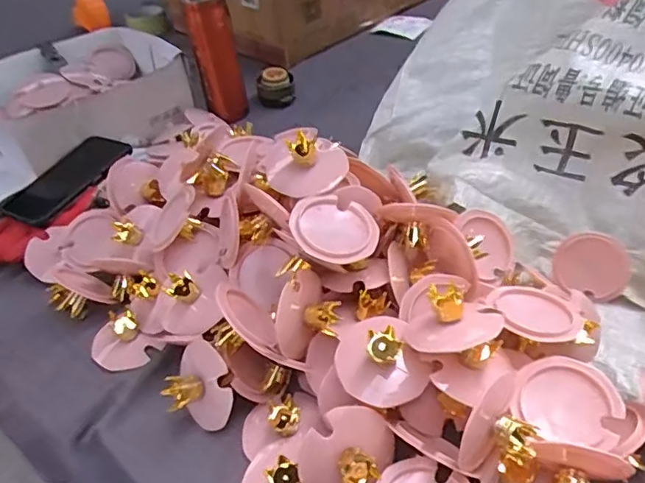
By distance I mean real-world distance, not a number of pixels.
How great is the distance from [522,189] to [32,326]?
58.2 cm

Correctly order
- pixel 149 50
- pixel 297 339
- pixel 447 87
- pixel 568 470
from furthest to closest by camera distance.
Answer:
pixel 149 50 → pixel 447 87 → pixel 297 339 → pixel 568 470

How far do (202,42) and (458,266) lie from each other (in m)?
0.551

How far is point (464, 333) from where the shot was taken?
43.5 cm

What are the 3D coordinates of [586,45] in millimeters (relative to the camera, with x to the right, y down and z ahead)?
(304, -226, 630)

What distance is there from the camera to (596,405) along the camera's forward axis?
0.404 meters

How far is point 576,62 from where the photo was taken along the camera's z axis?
0.623 meters

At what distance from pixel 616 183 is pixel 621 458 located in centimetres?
33.5

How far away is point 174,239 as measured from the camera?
0.573 m

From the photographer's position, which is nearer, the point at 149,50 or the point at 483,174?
the point at 483,174

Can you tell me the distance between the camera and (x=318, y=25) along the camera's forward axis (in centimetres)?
107.4

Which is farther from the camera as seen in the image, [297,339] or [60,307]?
[60,307]

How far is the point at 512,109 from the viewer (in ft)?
2.159

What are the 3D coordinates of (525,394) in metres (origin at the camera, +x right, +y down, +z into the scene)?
(0.156, 0.118, 0.421)

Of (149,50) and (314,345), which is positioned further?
(149,50)

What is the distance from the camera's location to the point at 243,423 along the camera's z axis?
48.8 centimetres

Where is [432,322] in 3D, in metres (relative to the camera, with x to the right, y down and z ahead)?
(0.090, 0.066, 0.447)

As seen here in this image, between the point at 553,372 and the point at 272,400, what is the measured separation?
0.777 feet

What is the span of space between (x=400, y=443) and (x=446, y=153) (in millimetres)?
385

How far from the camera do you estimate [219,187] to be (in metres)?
0.605

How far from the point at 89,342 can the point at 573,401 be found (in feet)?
1.528

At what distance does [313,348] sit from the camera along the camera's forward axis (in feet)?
1.574

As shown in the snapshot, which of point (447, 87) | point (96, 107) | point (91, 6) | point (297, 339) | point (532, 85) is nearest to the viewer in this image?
point (297, 339)
